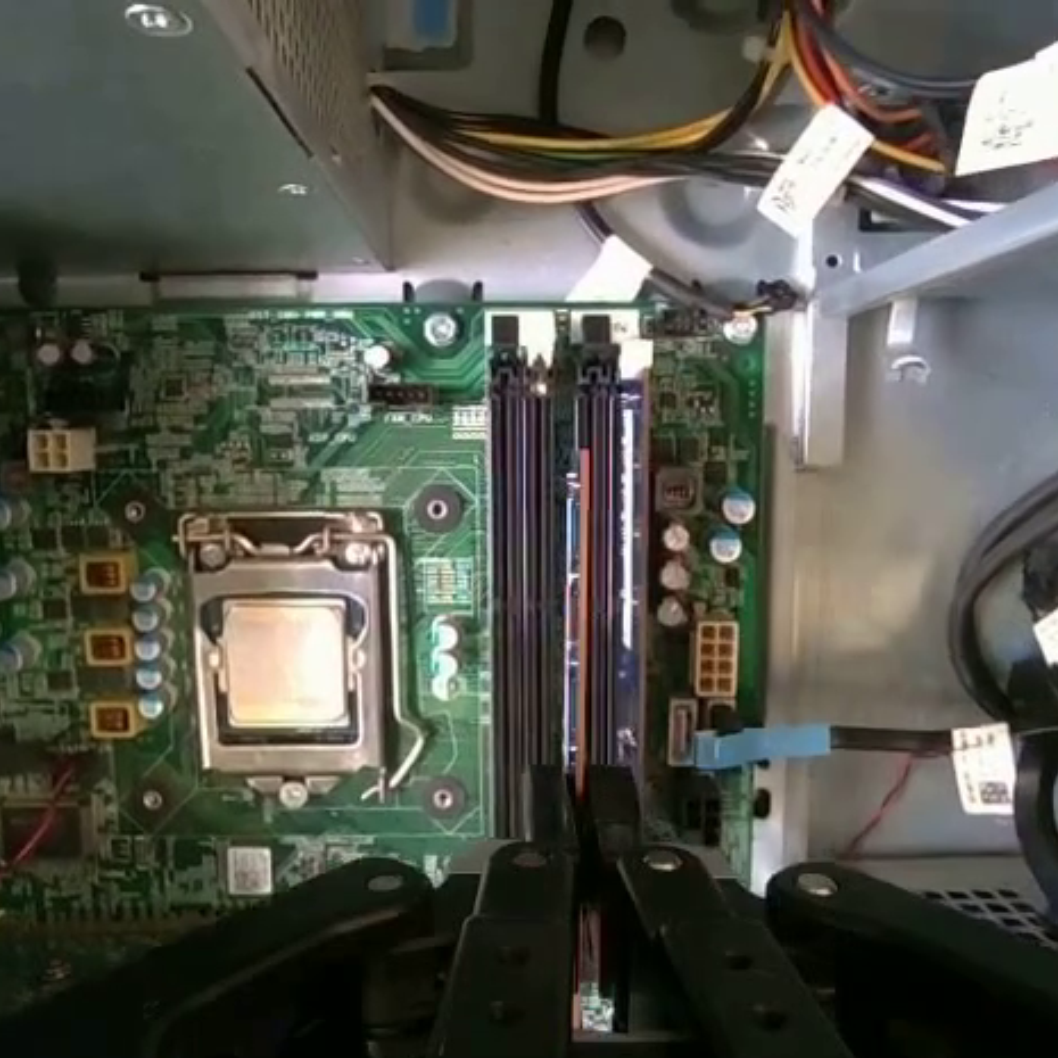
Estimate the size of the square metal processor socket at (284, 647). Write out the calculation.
Real span ≈ 3.2 cm
Edge pixels: (284, 601), (284, 729)
Apparent span = 729 − 601 = 128 px
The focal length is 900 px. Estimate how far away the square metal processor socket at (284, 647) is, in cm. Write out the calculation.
Depth = focal length × real span ÷ apparent span = 900 × 3.2 ÷ 128 = 22.5 cm
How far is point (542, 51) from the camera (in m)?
0.22
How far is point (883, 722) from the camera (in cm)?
24.8
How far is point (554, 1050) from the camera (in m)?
0.07
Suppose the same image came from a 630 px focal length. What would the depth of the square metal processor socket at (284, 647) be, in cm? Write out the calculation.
Depth = focal length × real span ÷ apparent span = 630 × 3.2 ÷ 128 = 15.8 cm
